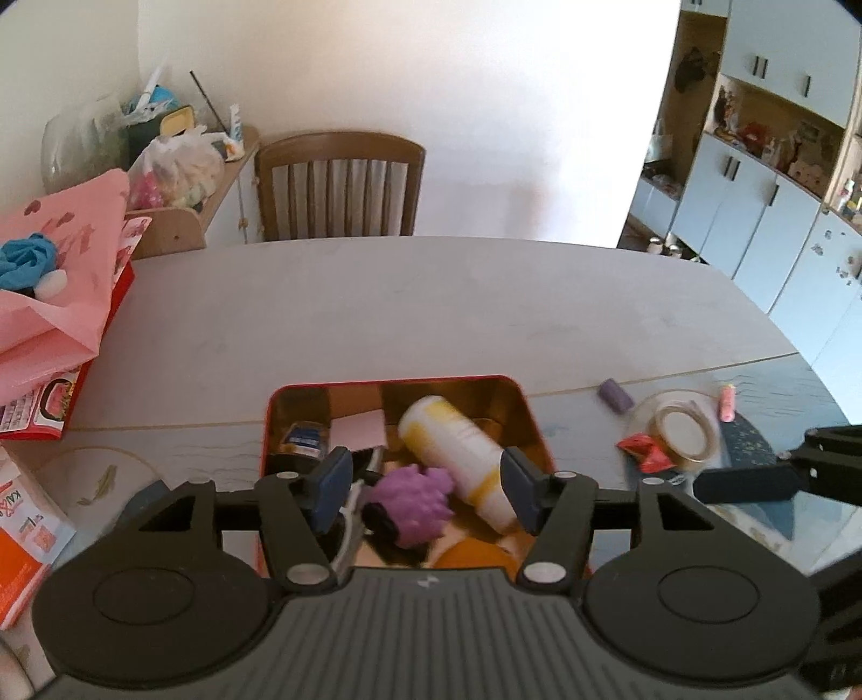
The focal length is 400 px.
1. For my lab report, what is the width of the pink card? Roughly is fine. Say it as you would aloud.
Forty-three millimetres
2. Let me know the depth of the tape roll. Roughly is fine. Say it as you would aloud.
Three hundred twenty-seven millimetres
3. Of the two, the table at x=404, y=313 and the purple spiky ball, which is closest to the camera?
The purple spiky ball
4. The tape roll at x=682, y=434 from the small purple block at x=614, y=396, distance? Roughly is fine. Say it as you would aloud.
Eighty millimetres
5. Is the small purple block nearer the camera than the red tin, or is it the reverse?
The red tin
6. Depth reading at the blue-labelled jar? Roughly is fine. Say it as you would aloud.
Two hundred eighty-one millimetres
